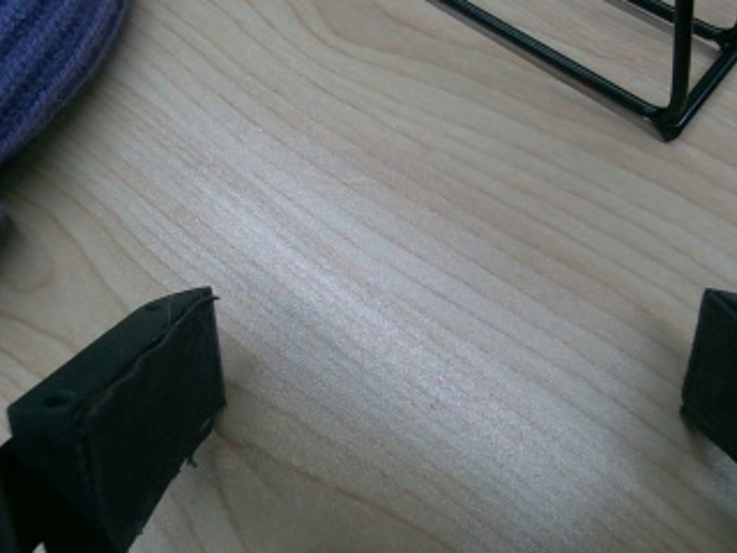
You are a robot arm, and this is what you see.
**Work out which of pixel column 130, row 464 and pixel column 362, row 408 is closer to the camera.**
pixel column 130, row 464

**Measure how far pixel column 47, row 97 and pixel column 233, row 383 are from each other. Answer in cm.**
7.7 cm

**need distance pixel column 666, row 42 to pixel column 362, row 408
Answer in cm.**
12.1 cm

